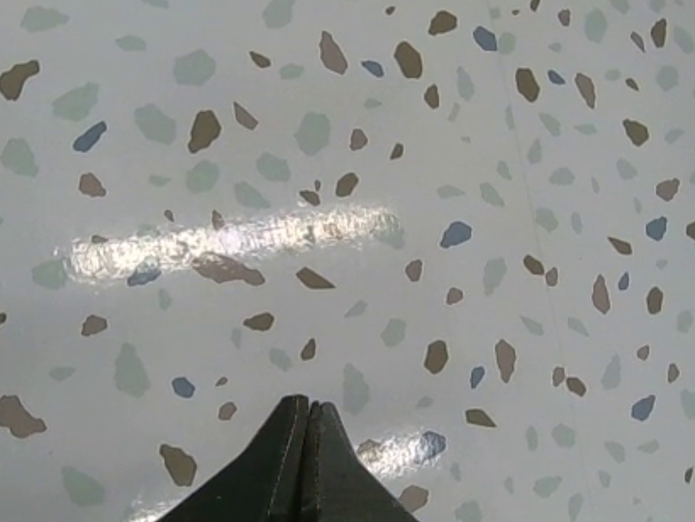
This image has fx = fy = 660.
> In this picture, how far from the camera is the surface at [194, 134]? Measure in meters. Leave out the unit.
0.283
> Depth of the surface at [417, 244] from the viewer? Measure in meters. Leave out the unit.
0.316
> I'd like the distance from the camera to the surface at [309, 107]. Measure in meters. Leave out the unit.
0.306
